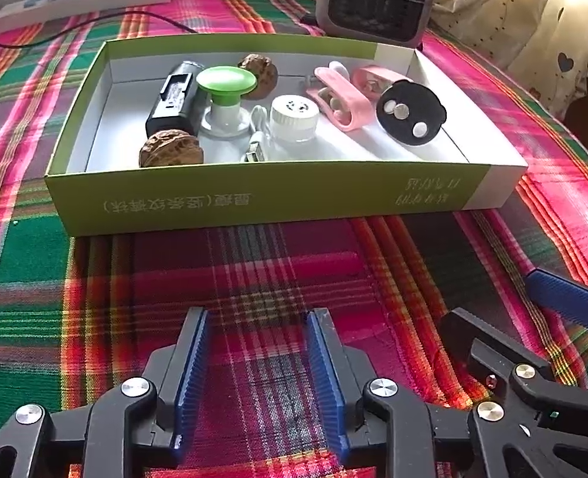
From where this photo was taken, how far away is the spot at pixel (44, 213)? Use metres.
0.142 metres
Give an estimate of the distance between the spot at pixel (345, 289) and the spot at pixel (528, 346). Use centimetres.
9.8 centimetres
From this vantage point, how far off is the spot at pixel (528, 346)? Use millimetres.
142 millimetres
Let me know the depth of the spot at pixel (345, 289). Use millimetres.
147 millimetres
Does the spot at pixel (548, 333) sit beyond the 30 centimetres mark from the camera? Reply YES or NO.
NO
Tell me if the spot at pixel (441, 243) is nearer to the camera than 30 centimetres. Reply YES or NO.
YES
